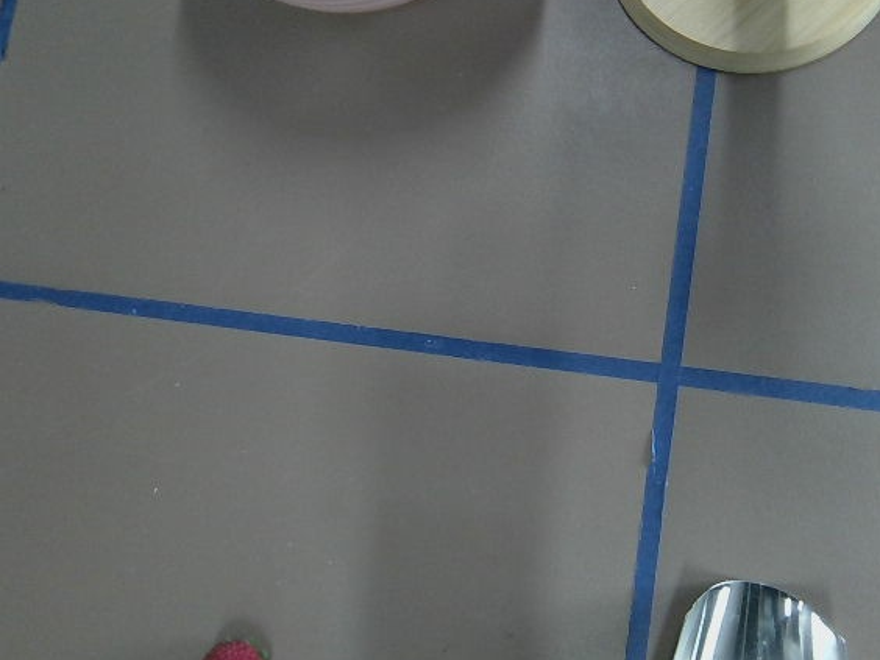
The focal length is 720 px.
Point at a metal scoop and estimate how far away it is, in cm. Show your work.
Location: (757, 652)
Opposite edges: (677, 647), (844, 647)
Size in the image = 844 − 677 = 167 px
Physical size ≈ 7.5 cm
Depth = focal length × physical size / size in the image = 720 × 7.5 / 167 = 32.3 cm
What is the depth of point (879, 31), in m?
0.36
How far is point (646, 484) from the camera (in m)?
0.35
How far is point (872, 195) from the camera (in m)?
0.35
